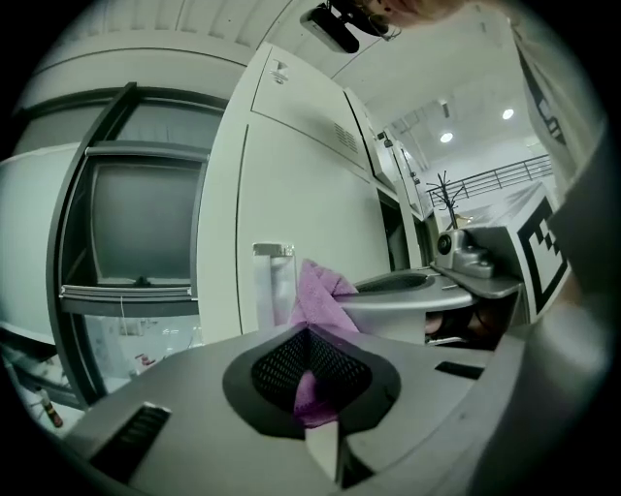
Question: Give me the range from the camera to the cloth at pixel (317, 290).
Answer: 101 mm

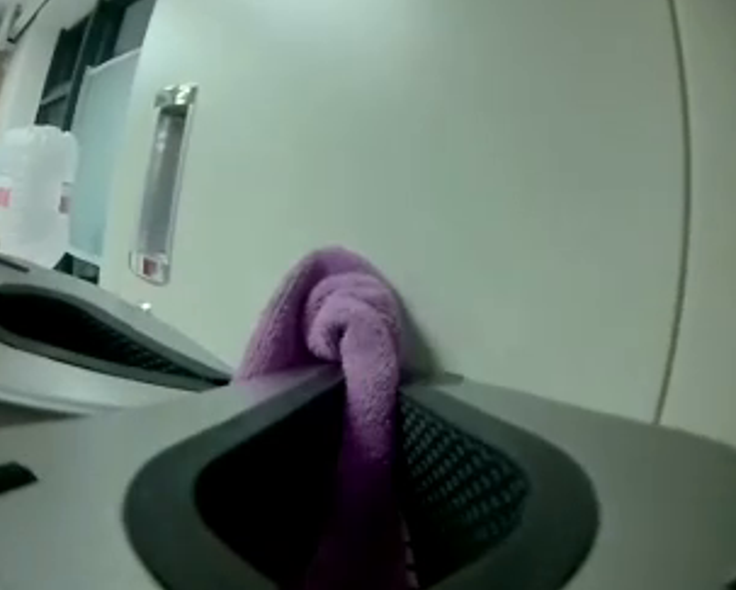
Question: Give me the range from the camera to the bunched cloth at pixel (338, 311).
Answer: 108 mm

